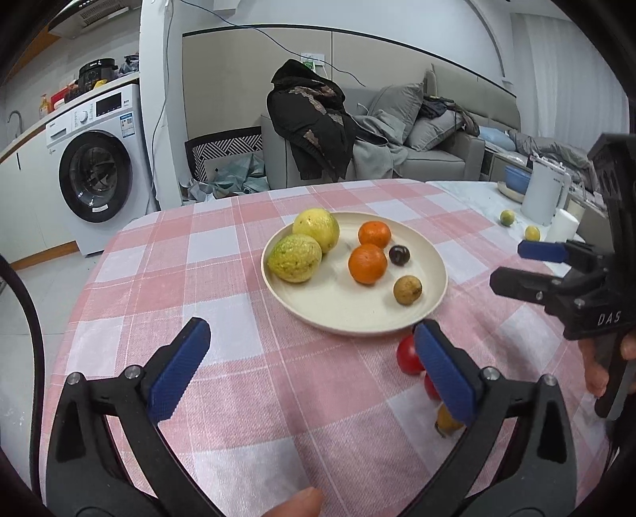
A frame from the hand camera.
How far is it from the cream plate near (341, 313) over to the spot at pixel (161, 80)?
124.3cm
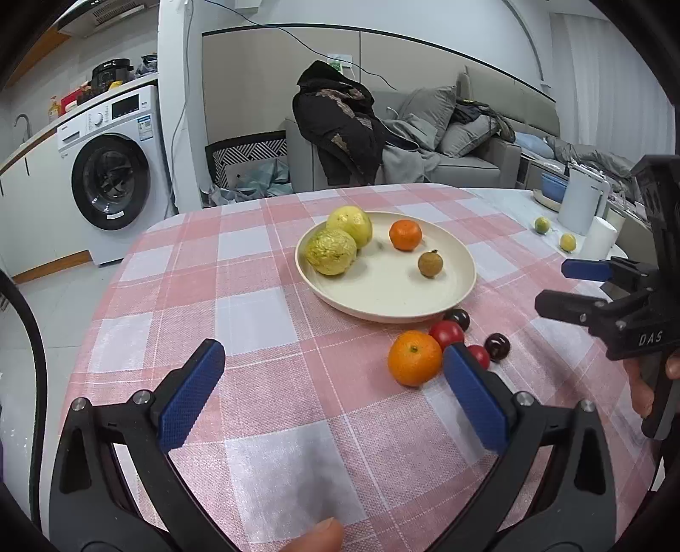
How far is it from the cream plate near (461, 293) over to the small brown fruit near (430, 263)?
4.9cm
